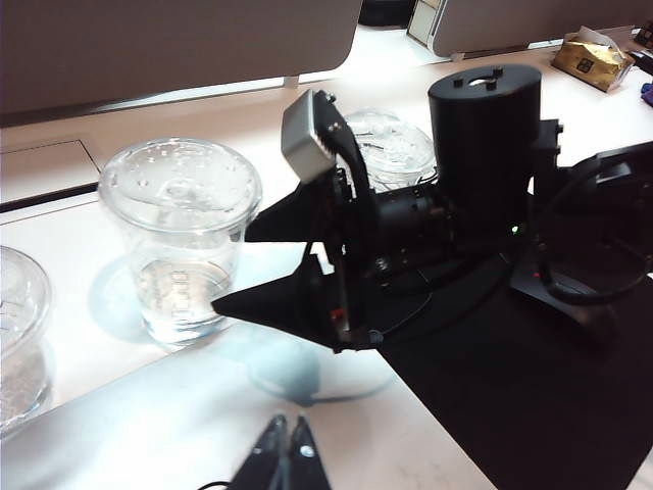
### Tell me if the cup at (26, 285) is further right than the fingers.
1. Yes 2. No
2.

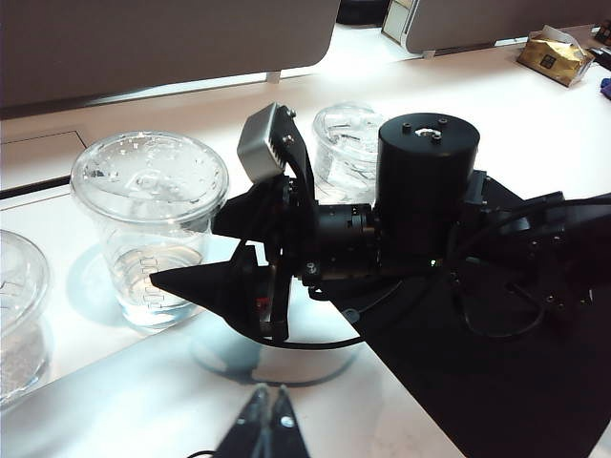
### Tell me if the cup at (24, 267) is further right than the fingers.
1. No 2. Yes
1.

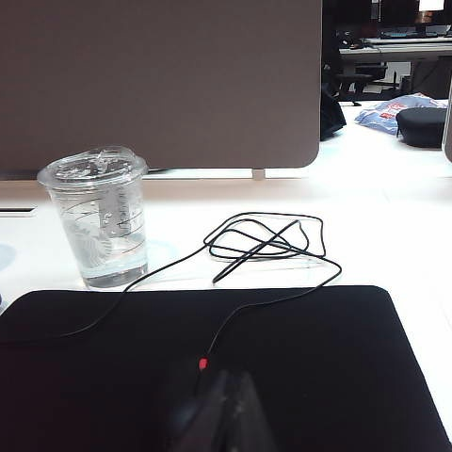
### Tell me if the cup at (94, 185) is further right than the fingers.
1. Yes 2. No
2.

